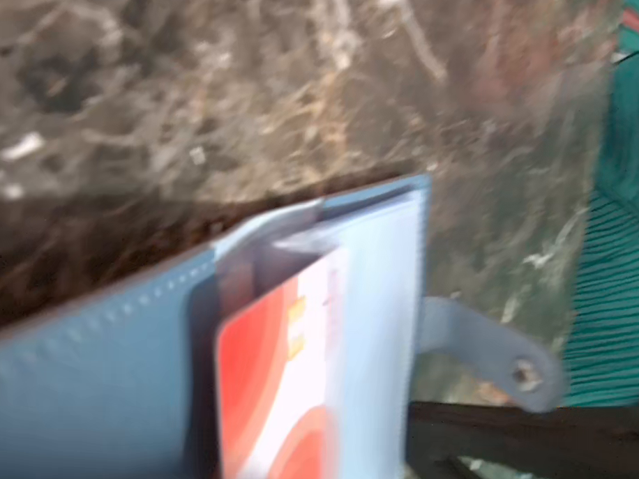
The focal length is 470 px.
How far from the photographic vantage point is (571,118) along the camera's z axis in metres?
0.358

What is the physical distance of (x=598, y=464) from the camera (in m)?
0.141

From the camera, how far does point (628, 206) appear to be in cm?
53.7

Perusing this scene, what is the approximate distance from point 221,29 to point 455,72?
11.6 centimetres

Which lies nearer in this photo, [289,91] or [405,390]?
[289,91]

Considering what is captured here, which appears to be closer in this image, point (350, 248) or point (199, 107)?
point (199, 107)

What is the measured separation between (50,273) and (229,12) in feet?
0.184

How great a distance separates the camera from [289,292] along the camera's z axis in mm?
92

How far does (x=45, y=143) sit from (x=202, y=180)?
0.031m

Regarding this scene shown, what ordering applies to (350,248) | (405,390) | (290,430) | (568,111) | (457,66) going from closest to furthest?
1. (290,430)
2. (350,248)
3. (405,390)
4. (457,66)
5. (568,111)

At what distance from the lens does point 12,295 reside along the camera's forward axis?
0.062 m

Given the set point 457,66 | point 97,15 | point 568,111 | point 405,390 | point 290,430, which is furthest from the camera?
point 568,111

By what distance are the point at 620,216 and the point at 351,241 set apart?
507 mm

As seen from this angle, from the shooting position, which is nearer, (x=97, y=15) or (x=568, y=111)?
(x=97, y=15)

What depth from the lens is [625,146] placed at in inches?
20.89

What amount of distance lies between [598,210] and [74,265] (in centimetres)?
57.7

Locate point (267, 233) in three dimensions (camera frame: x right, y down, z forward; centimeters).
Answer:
(-1.2, -0.1, 9.9)

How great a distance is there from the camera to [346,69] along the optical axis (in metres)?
0.125

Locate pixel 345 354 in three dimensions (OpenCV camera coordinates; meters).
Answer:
(0.006, 0.028, 0.123)

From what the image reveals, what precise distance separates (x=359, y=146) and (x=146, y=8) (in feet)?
0.237

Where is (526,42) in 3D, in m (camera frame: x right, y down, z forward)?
(0.094, -0.085, 0.246)

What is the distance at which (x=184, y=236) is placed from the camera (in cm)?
8.7

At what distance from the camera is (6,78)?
0.191 feet
